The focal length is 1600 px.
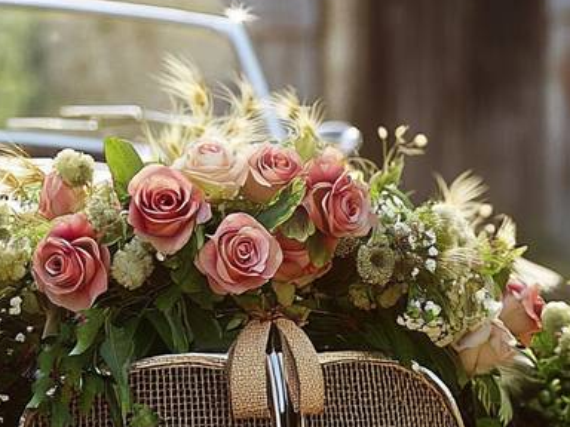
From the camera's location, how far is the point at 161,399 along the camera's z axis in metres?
2.22

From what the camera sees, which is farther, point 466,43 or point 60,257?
point 466,43

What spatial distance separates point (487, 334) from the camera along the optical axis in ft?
7.85

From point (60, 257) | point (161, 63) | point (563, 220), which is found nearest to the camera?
point (60, 257)

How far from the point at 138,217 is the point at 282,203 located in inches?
8.1

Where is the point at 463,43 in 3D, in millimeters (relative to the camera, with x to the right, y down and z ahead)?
(934, -892, 8493)

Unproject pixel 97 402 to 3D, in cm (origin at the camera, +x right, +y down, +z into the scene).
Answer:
(-26, 26, 222)

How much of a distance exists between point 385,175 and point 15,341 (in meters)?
0.59

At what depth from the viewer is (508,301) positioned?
8.33 ft

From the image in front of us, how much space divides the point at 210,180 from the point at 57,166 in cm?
23

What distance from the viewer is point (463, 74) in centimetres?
852

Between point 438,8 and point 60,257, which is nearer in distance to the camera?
point 60,257

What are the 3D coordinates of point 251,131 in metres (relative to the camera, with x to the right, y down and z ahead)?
(-0.05, -0.13, 2.47)

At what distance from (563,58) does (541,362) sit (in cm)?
494

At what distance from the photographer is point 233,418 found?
2.23 meters

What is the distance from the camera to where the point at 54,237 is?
2.18 meters

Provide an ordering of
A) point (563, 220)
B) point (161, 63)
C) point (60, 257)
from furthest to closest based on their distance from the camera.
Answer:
point (563, 220), point (161, 63), point (60, 257)

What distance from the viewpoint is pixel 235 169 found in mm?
2251

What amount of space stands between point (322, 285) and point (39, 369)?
0.43 m

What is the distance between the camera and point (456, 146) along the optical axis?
8.58m

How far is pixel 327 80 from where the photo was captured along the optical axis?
851cm

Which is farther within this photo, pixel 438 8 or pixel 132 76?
pixel 438 8

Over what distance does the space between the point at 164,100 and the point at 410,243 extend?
201 cm
